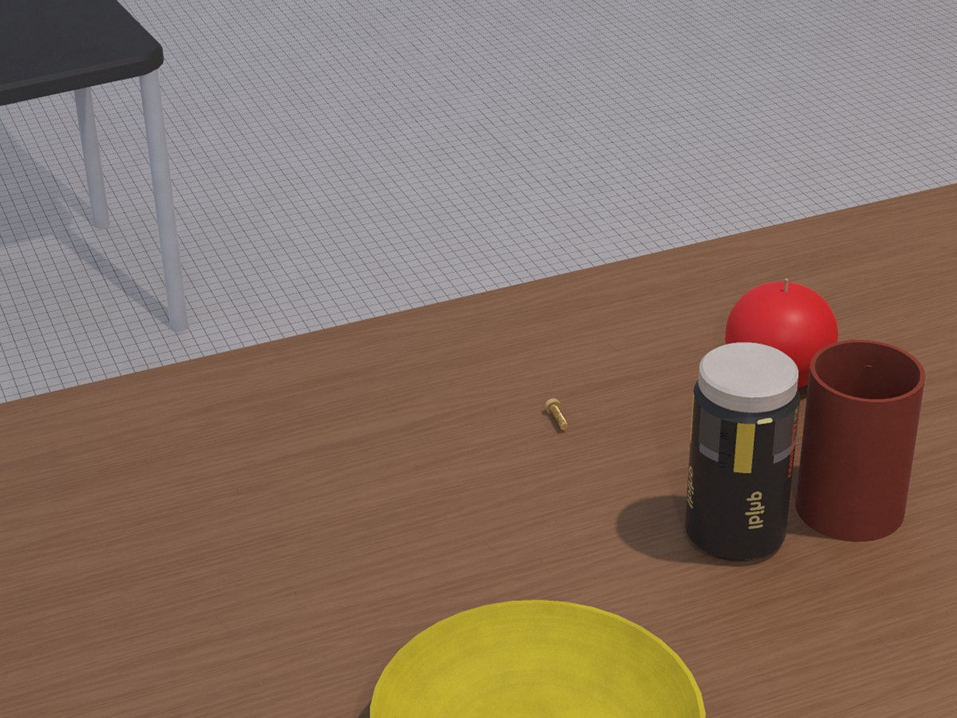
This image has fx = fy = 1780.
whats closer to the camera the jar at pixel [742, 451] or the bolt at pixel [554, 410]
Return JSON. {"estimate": "jar"}
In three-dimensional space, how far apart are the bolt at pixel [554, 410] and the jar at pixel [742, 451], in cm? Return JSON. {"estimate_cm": 21.7}
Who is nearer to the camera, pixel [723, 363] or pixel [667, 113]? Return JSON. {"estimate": "pixel [723, 363]"}
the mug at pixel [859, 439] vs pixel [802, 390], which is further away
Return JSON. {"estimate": "pixel [802, 390]"}
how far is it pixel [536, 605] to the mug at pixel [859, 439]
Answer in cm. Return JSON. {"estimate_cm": 23.6}
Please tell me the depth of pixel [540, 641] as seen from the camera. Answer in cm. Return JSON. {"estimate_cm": 106.6}
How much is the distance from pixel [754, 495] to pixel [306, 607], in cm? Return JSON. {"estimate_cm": 29.2}
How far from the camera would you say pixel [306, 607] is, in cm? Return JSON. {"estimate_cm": 112.2}
